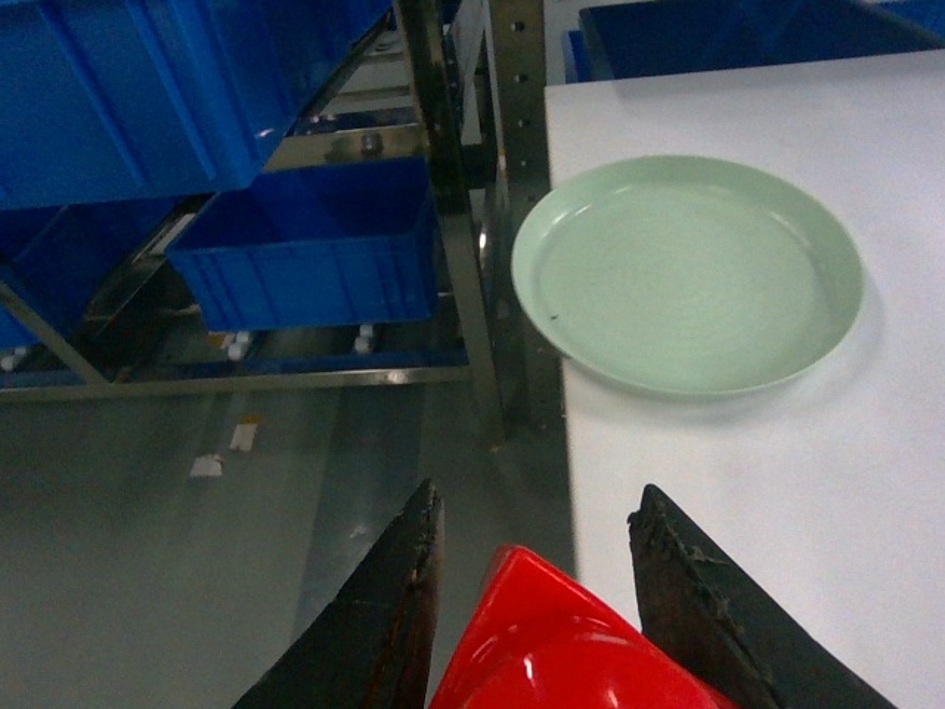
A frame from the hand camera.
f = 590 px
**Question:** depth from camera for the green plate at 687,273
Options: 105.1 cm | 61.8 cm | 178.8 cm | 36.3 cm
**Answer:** 36.3 cm

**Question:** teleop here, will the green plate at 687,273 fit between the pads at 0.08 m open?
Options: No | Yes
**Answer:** No

